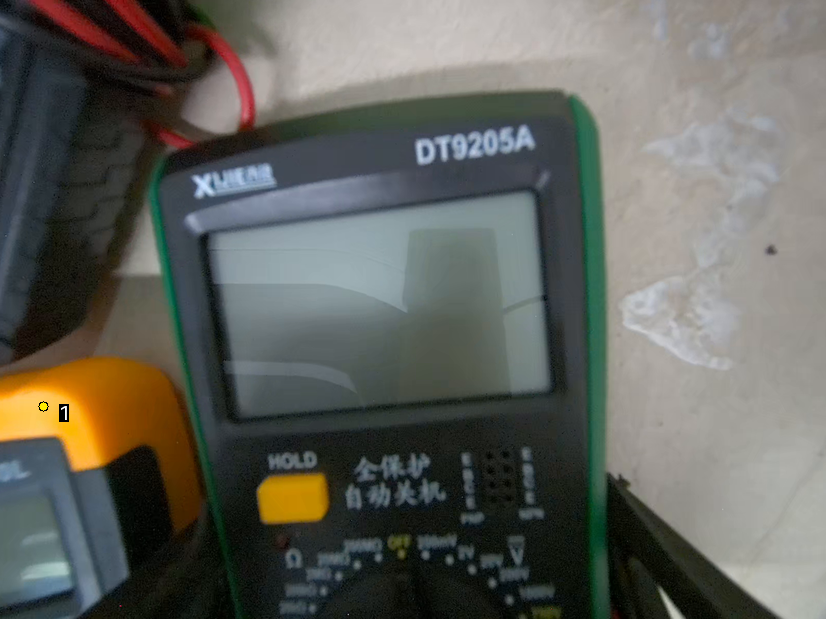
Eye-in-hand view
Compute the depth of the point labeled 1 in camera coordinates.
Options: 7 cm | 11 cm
7 cm
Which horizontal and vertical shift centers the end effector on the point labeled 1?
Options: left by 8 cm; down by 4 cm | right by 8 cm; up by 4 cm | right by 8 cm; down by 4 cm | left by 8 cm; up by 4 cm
left by 8 cm; up by 4 cm
